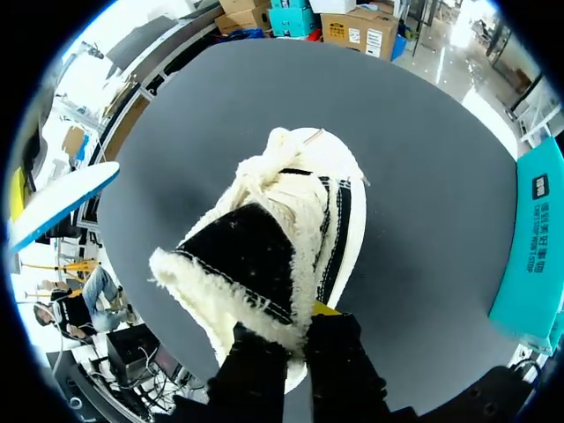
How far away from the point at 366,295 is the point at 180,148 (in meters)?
0.366

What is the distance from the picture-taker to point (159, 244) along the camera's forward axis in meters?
0.245

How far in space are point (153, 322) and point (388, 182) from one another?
0.436 metres

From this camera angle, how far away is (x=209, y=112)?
26.8 cm

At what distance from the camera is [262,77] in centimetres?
26.3

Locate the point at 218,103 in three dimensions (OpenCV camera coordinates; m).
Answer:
(-0.141, -0.224, 0.269)

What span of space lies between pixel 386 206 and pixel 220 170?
8.75 inches

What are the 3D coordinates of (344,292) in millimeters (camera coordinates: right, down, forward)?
(55, 74, 190)

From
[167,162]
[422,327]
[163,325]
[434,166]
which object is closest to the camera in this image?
[422,327]

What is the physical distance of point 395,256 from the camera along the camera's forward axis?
185 millimetres

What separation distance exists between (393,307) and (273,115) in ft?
0.989

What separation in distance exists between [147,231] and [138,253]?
0.170ft

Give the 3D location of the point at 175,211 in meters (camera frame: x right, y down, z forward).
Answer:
(-0.184, -0.020, 0.246)

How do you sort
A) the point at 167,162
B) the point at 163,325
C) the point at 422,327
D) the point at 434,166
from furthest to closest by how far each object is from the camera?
the point at 167,162 → the point at 163,325 → the point at 434,166 → the point at 422,327

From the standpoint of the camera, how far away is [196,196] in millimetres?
241

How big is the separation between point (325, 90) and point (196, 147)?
0.230m

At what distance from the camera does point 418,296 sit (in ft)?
0.565

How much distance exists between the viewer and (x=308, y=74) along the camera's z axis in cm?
24.6

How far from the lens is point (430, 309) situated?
0.543ft

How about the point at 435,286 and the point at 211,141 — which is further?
the point at 211,141

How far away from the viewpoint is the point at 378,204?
197mm

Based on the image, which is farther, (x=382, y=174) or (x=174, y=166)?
(x=174, y=166)
